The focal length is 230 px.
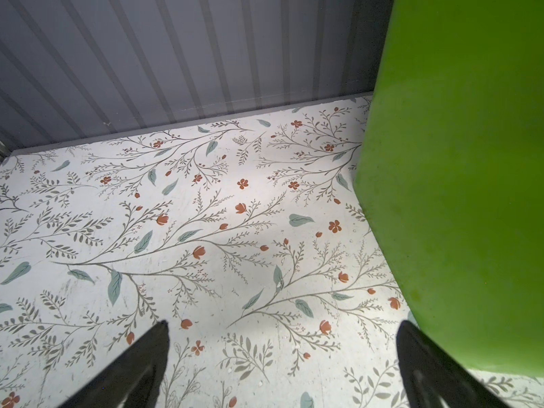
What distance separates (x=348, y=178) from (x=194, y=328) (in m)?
0.259

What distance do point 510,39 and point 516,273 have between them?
0.106 metres

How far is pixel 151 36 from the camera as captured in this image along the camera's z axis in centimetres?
34.4

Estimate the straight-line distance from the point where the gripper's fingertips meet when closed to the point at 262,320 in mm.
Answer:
158

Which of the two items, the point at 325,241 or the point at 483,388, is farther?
the point at 325,241

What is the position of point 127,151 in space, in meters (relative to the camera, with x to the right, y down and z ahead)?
(-0.239, -0.082, 0.391)

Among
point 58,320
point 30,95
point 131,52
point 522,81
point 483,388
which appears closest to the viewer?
point 483,388

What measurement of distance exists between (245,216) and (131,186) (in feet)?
0.600

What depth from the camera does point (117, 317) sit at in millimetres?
254

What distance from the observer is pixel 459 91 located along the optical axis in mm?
125

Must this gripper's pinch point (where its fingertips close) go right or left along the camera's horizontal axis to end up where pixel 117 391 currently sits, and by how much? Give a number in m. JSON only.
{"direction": "left", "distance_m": 0.048}

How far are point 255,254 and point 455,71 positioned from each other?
0.233 metres

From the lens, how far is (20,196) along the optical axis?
35.7cm

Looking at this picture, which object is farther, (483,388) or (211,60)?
(211,60)

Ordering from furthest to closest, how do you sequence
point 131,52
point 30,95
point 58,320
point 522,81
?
1. point 30,95
2. point 131,52
3. point 58,320
4. point 522,81

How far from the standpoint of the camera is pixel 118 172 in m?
0.367

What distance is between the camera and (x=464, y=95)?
0.400ft

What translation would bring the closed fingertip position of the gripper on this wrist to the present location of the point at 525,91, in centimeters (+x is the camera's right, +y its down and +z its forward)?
(10.6, -9.6, 0.0)

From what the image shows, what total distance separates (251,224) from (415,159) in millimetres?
195

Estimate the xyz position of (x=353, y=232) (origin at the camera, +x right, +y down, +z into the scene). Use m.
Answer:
(0.103, 0.033, 0.282)

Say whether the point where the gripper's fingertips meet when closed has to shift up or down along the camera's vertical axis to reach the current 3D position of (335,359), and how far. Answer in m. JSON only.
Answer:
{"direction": "down", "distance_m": 0.087}

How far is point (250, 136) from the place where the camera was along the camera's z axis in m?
0.388

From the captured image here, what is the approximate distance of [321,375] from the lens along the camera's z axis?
0.687 feet

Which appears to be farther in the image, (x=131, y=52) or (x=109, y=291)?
(x=131, y=52)

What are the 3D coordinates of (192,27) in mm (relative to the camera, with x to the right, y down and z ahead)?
(-116, -242, 341)

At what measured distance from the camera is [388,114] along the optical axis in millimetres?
196

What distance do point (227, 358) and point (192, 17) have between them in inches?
16.13
